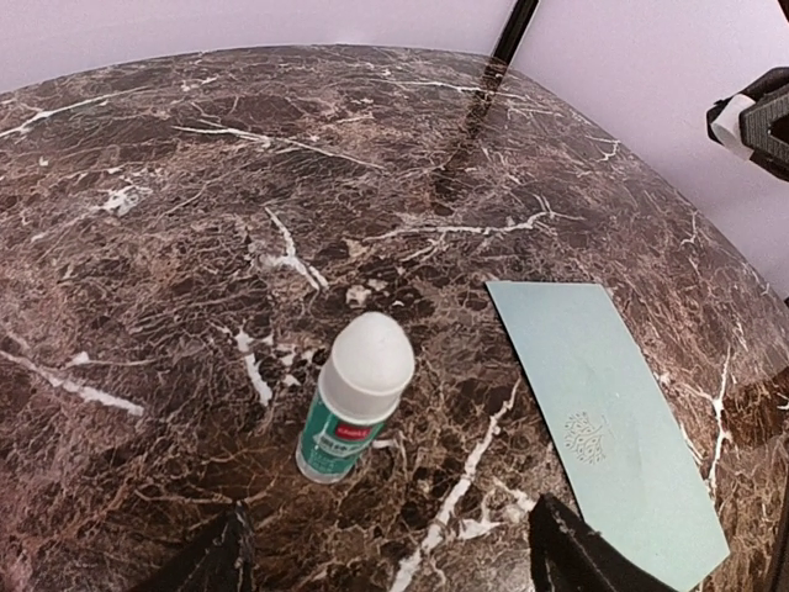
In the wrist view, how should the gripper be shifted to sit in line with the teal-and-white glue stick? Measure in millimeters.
6 millimetres left, 31 millimetres up

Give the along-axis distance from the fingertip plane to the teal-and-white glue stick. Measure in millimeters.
Roughly 22 millimetres

